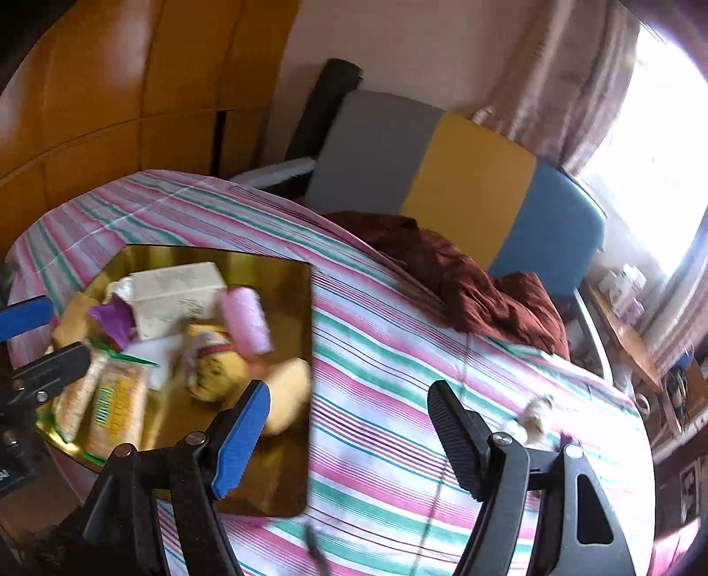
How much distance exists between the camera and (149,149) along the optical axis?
66.2 centimetres

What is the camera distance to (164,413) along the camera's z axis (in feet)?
0.651

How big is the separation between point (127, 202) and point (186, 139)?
57.9 centimetres

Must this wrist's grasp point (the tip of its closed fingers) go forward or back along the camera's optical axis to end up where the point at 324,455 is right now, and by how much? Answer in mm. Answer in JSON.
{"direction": "forward", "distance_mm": 90}

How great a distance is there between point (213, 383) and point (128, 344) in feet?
0.381

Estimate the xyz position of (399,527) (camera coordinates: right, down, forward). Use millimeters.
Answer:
(45, 191, 178)

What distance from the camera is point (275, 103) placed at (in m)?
1.105

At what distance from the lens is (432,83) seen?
0.814 meters

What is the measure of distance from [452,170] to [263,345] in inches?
33.91

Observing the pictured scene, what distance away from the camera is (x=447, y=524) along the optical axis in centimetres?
18.6

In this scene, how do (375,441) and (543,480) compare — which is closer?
(543,480)

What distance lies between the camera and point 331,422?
0.245 metres

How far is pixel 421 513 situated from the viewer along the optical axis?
0.629ft

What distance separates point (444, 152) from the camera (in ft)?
2.558

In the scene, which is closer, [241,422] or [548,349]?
[241,422]

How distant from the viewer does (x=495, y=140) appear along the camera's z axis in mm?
710

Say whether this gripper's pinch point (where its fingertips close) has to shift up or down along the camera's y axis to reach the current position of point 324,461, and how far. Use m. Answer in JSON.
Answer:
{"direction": "down", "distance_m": 0.099}

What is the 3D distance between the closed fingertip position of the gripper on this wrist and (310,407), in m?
0.082

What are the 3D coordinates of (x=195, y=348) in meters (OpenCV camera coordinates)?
(-0.131, 0.033, 0.205)

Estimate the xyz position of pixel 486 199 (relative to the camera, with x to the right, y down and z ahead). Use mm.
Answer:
(470, -374, 786)

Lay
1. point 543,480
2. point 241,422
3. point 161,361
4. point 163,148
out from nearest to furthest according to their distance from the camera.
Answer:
point 543,480 < point 241,422 < point 161,361 < point 163,148

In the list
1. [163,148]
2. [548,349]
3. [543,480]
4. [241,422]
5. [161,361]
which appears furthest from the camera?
[163,148]

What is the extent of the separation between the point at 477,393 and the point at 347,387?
0.179 meters

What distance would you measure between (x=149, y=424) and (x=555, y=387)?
0.591 meters

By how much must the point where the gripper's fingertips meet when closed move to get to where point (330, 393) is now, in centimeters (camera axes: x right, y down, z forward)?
(-1.9, 4.9, 13.9)

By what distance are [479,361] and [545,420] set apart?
0.138 m
